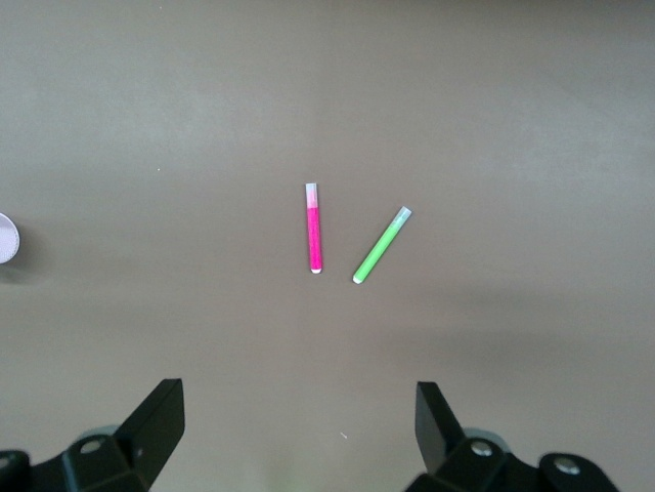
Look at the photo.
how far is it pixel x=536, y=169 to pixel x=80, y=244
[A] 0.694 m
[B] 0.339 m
A

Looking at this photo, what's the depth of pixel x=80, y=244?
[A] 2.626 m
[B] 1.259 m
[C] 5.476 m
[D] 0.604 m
D

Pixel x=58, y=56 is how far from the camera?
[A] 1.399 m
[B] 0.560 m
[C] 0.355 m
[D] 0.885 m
B

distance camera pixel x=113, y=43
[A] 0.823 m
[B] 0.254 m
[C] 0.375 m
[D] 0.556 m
D

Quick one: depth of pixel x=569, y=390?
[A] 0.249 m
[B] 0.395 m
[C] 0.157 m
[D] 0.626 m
D

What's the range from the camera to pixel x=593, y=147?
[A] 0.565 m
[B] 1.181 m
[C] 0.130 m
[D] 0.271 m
A

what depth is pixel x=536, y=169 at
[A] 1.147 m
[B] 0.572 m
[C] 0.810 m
B

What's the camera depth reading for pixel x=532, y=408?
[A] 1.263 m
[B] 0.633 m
B

